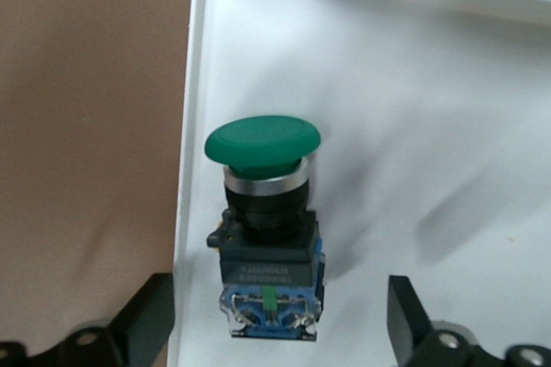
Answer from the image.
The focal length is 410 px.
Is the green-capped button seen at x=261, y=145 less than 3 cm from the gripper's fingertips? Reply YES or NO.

NO

